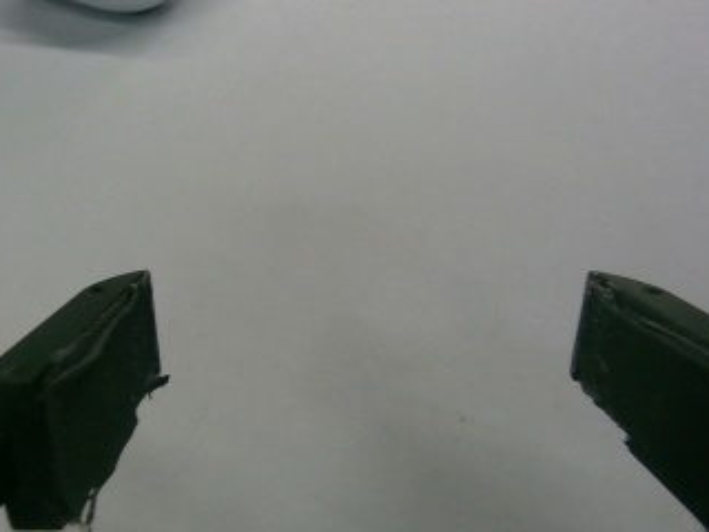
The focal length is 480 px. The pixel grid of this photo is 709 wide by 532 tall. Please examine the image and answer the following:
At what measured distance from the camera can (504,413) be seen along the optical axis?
147 millimetres

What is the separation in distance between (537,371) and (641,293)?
0.08 metres

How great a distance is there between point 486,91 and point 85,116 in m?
0.19

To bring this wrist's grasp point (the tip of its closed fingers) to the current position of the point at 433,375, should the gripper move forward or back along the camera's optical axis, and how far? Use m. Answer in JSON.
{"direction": "forward", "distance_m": 0.040}

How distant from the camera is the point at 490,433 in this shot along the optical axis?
5.63 inches

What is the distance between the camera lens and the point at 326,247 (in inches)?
7.07

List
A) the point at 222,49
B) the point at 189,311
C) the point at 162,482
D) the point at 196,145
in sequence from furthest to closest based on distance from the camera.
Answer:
the point at 222,49 > the point at 196,145 > the point at 189,311 > the point at 162,482

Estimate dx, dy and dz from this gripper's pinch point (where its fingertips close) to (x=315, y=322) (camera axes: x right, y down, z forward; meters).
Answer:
(-0.014, 0.013, 0.049)

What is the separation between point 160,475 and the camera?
0.13 meters

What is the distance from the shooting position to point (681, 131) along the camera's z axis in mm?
228

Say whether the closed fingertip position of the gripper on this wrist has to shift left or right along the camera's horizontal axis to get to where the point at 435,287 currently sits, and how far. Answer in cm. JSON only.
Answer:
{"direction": "right", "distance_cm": 2.7}

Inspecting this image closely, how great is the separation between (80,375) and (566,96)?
245 mm

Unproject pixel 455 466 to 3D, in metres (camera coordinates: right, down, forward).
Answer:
(0.028, 0.056, 0.137)

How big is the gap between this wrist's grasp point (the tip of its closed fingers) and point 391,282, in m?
0.06

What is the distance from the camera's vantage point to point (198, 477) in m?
0.13

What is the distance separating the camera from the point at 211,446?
136 mm

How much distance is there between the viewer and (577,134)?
0.22 meters

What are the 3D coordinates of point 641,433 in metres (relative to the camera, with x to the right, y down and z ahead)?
(0.045, 0.026, 0.079)

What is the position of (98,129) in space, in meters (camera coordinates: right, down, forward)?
(-0.118, -0.063, 0.213)

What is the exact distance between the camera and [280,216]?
7.40 inches

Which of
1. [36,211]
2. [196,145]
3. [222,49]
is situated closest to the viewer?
[36,211]

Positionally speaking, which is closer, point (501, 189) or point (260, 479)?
point (260, 479)

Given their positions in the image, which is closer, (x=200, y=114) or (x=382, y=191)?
(x=382, y=191)

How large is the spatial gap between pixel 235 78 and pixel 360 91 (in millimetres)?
63

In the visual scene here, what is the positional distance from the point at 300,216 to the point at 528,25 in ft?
0.62

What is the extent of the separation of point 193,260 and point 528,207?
0.13 meters

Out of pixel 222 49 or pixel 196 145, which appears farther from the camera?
pixel 222 49
